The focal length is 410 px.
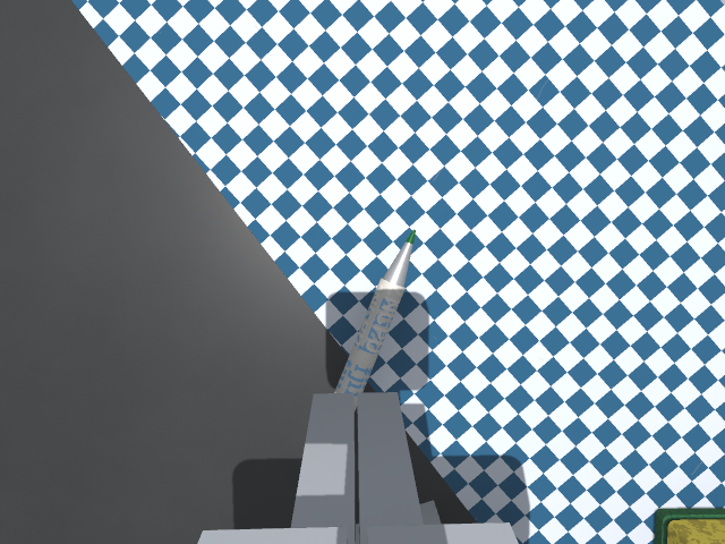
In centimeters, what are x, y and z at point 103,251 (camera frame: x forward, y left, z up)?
(16.4, 10.3, 0.8)

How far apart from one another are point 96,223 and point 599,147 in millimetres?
200

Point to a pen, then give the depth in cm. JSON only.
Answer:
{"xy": [376, 324], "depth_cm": 15.5}

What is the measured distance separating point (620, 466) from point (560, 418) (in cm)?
3.2

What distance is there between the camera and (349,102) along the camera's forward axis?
0.160m

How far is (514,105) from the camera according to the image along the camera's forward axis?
0.159m

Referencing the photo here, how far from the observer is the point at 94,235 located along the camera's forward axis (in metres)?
0.163

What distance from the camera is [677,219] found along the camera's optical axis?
0.162m

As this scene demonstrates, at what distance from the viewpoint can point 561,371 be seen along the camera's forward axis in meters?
0.166

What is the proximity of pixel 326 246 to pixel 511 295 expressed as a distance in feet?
0.250

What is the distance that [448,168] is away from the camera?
16.1cm

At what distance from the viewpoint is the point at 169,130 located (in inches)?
6.31

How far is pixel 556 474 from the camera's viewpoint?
16.9 centimetres

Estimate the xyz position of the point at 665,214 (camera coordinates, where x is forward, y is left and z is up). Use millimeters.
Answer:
(162, -119, 23)

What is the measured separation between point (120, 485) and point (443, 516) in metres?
0.134
